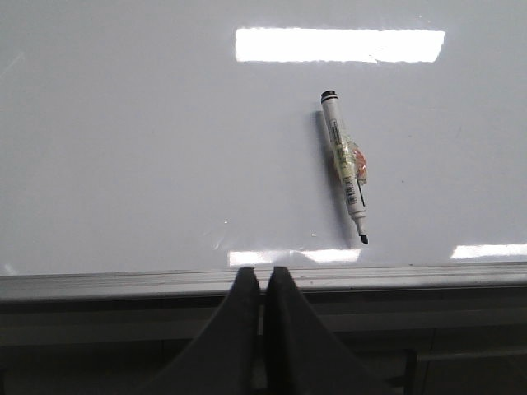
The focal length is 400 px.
Q: To aim at the board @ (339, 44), where should the TCP go, across and up or down, in millimeters? Reply in plain English.
A: Before approaching the board, the arm must first move 79 mm to the right and 57 mm up.
Q: Along the approach vector, what's the offset from the TCP to the board, in millimeters? Reply in plain English.
A: Along the gripper's pointing direction, the board lies ahead of the fingertips by 324 mm.
